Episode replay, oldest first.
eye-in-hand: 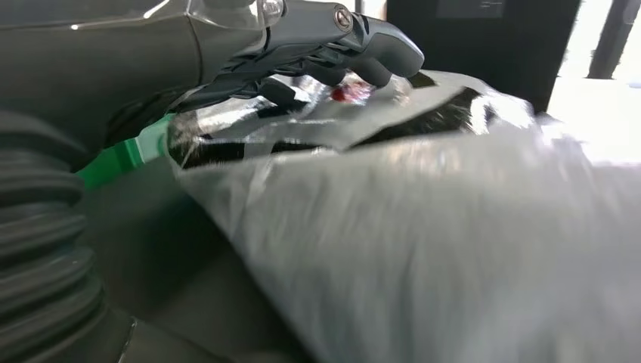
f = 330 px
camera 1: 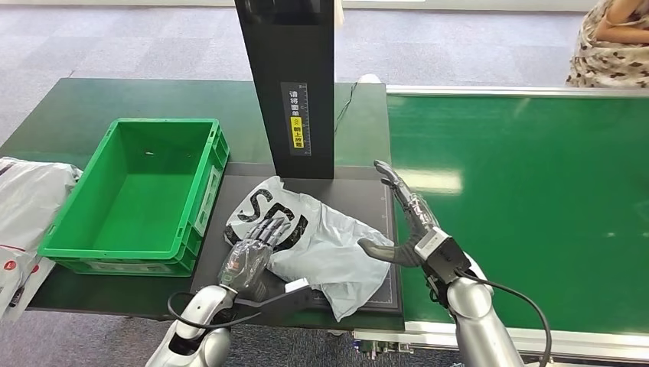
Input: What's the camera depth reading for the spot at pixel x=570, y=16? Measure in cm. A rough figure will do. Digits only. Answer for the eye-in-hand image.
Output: 26
